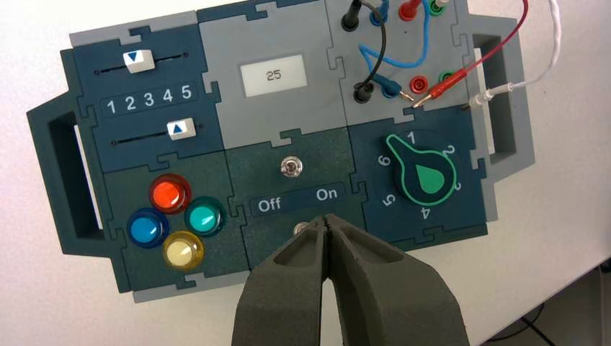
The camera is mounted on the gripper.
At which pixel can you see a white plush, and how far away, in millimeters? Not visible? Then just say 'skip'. skip
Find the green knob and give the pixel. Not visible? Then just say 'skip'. [426, 177]
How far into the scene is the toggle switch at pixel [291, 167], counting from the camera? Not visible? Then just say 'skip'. 250 mm
